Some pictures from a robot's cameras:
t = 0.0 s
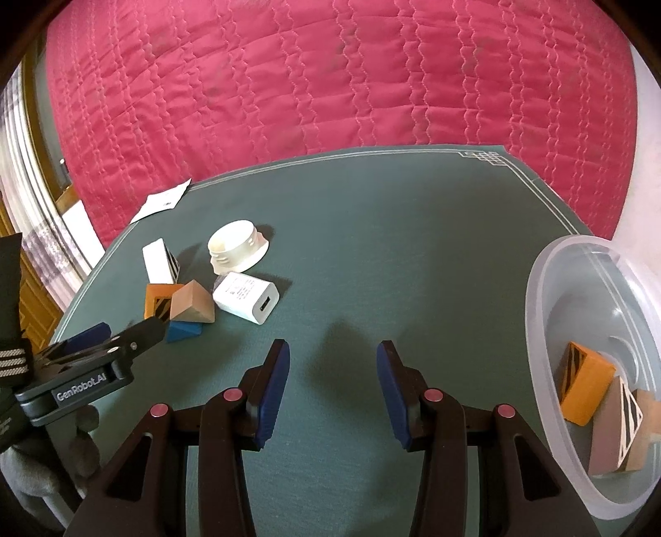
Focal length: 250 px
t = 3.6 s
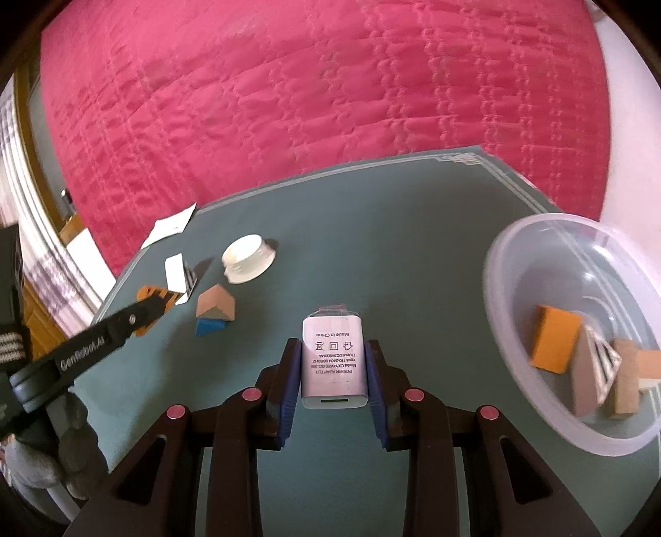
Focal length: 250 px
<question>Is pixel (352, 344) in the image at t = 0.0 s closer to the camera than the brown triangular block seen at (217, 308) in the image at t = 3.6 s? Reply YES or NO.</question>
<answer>YES</answer>
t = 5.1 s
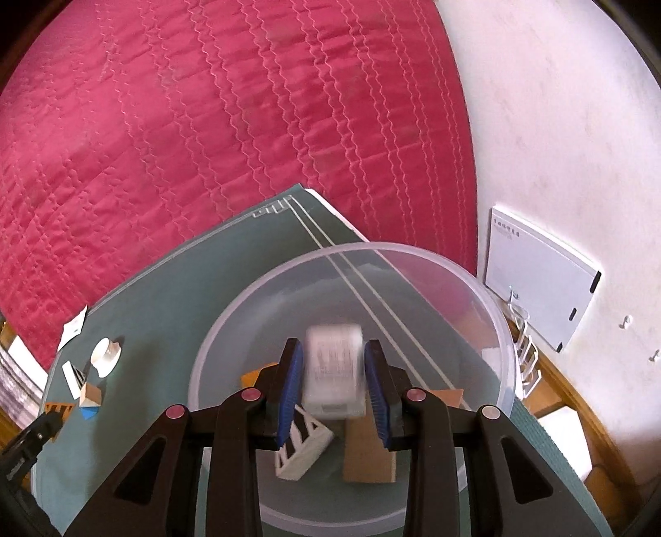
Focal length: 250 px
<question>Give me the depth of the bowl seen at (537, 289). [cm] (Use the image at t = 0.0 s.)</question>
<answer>11.7 cm</answer>
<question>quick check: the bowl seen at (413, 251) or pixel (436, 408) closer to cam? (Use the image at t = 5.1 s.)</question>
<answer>Pixel (436, 408)</answer>
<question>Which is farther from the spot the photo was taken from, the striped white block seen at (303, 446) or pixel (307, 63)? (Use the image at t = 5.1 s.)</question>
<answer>Pixel (307, 63)</answer>
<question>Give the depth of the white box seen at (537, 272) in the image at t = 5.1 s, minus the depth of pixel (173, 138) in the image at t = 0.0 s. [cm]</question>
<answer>14.6 cm</answer>
